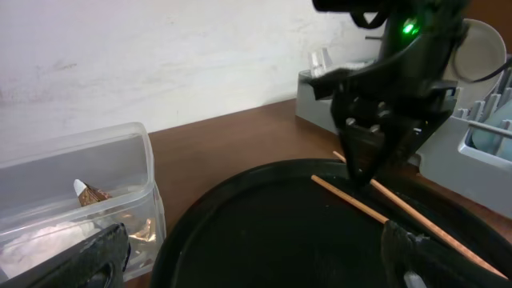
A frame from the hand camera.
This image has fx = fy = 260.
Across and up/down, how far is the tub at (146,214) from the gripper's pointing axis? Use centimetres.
left: 11.5; down: 11.2

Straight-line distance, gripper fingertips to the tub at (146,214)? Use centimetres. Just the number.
21.3

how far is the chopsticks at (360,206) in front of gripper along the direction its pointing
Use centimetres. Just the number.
20.5

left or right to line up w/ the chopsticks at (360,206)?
right

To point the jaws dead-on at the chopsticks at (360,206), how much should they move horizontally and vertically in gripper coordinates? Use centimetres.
right: 13.9; down: 15.4

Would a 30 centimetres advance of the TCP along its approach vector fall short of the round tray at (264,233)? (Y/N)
N

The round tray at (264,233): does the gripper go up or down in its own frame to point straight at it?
down

